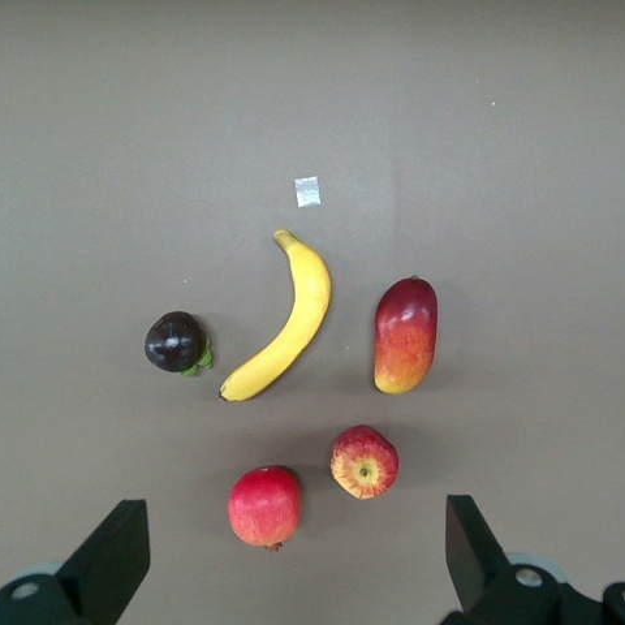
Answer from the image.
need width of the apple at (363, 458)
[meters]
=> 0.072 m.
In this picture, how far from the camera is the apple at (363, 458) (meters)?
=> 0.503 m.
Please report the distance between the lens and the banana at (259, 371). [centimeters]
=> 52.5 cm.
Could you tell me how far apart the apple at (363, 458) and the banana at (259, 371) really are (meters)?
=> 0.138 m.
